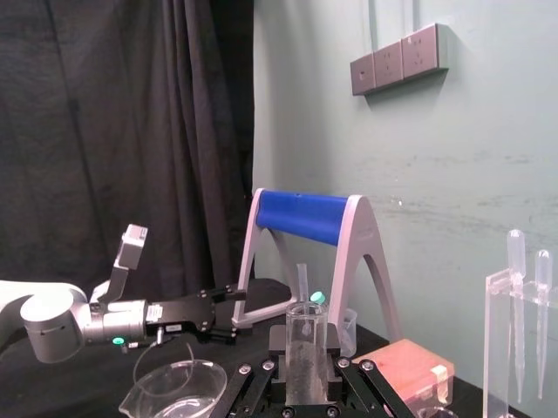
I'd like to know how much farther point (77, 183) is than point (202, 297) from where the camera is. 65.2 centimeters
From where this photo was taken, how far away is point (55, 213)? 117.2 centimeters
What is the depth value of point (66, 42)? 111.8 centimeters
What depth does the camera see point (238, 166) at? 108.0 centimeters
